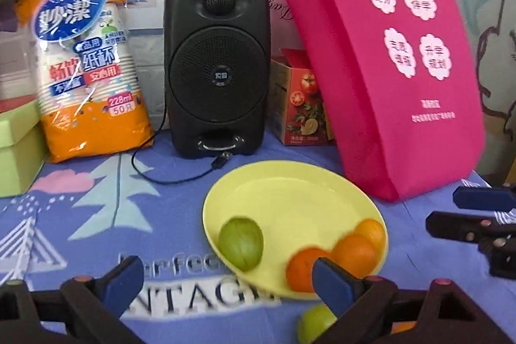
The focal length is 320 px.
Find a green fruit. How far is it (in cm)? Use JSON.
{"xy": [241, 243], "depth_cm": 25.3}
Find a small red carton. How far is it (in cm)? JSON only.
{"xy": [301, 108], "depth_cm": 41.4}
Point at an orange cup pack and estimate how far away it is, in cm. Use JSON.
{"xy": [88, 66], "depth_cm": 35.0}
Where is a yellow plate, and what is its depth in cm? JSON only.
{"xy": [284, 193], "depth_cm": 35.2}
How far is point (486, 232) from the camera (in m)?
0.128
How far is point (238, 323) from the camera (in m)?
0.221
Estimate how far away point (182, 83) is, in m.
0.352
